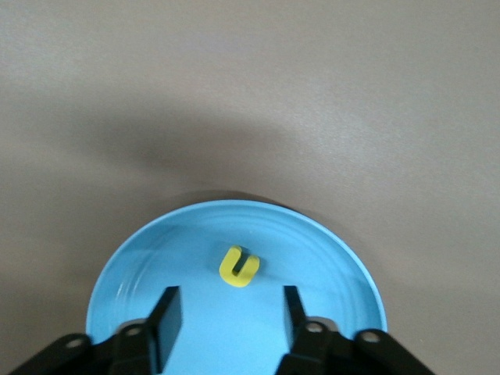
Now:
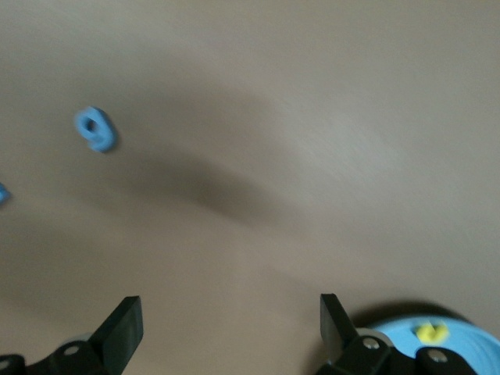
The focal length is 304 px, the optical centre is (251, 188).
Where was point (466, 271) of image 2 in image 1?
[258, 132]
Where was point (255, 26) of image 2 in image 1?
out of view
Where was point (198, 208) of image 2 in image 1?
out of view
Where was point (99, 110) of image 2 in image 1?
out of view
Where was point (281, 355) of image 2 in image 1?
[55, 304]
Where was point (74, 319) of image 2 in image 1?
out of view
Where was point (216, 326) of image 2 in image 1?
out of view
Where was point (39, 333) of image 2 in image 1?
out of view
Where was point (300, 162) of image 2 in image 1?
out of view
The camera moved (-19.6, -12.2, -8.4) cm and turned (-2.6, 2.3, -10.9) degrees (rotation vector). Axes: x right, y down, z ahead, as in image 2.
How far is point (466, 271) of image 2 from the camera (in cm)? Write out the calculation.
Match in image 1: (258, 132)
Lens distortion: small
With the camera's turn undone = (258, 132) rotated by (2.6, -2.3, 10.9) degrees = (258, 119)
Parallax in x = 258 − 466 = -208 px
Pixels from centre = 258 − 251 = 7 px
Depth = (focal length × move right − pixels from centre × move ahead) / parallax = (304 × (-19.6) − 7 × (-8.4)) / (-208) = (-5958.4 − (-58.8)) / (-208) = -5899.6 / (-208) = 28.4 cm
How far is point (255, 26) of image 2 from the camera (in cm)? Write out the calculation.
Match in image 1: out of view, so can't triangulate
Depth ≈ 23.8 cm
